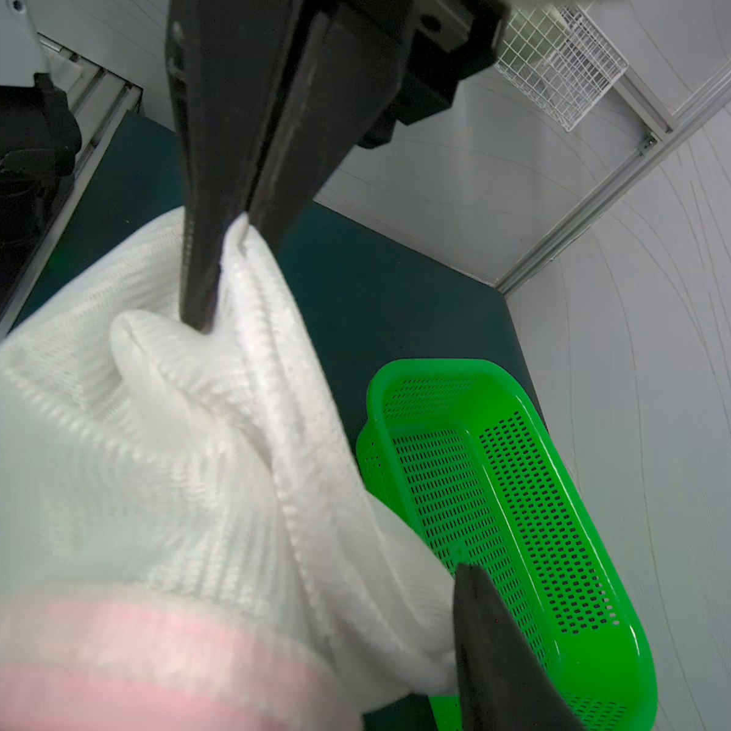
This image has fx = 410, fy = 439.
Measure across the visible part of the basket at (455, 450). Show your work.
Actual span: about 40.8 cm
Edges: (381, 369), (652, 665)
Span in the image = sqrt((652 - 381)^2 + (665 - 369)^2) = 401 px
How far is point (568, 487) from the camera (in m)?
0.51
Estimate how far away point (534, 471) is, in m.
0.53
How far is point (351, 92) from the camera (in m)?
0.10
